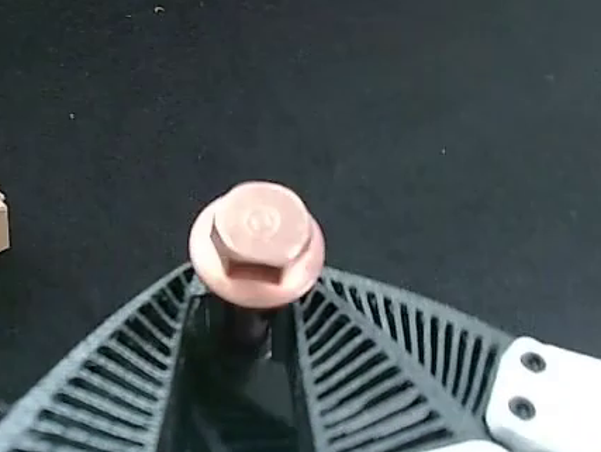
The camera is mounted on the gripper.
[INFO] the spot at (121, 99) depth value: 12.1 inches
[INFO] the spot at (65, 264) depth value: 10.4 inches
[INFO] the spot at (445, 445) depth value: 3.4 inches
